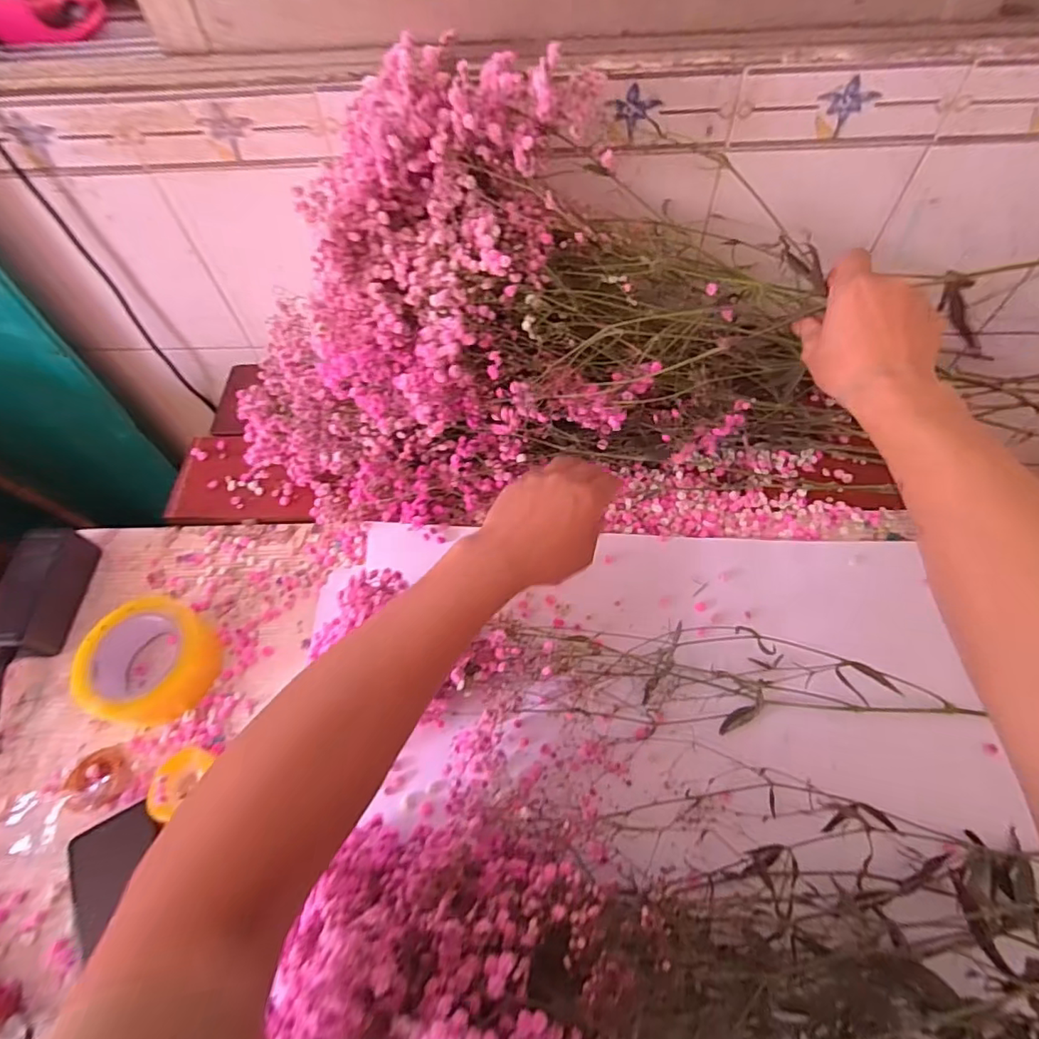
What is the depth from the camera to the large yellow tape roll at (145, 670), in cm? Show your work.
Edge pixels: (71, 664), (222, 663)
Actual span parallel to the image plane ≈ 14.7 cm
Span in pixels = √((222 - 71)² + (664 - 663)²) = 151 px
Focal length ≈ 550 px
Depth = focal length · actual span / span in pixels = 550 · 14.7 / 151 = 53.5 cm
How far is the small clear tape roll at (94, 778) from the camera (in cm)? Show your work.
Edge pixels: (64, 779), (133, 779)
Actual span parallel to the image plane ≈ 6.3 cm
Span in pixels = 133 - 64 = 69 px
Depth = focal length · actual span / span in pixels = 550 · 6.3 / 69 = 50.2 cm
